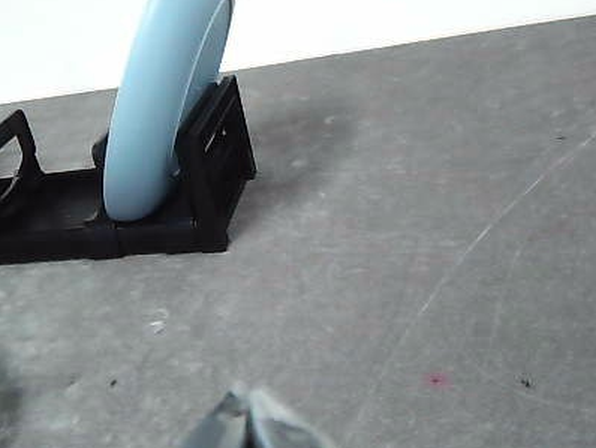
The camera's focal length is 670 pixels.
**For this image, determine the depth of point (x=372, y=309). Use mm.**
That's 353 millimeters.

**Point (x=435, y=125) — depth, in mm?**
Depth: 544 millimeters.

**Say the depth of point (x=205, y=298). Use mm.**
That's 385 millimeters.

